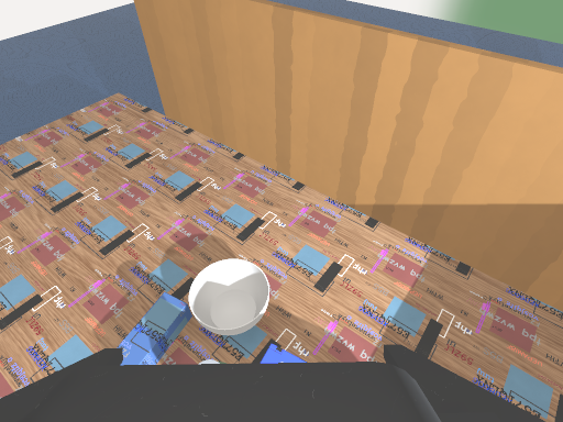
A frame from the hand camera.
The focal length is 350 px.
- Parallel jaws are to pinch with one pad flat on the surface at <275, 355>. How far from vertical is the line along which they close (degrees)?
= 0
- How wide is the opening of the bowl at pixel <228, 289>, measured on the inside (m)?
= 0.102
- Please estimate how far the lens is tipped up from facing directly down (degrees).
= 44
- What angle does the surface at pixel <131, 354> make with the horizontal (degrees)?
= 0
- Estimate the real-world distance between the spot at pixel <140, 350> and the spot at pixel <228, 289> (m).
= 0.139
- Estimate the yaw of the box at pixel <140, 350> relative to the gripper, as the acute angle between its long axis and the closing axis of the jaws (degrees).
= 62
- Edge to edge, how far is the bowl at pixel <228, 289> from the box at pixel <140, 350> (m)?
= 0.007
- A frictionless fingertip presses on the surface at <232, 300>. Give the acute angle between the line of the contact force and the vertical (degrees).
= 0
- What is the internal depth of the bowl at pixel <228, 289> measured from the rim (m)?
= 0.047
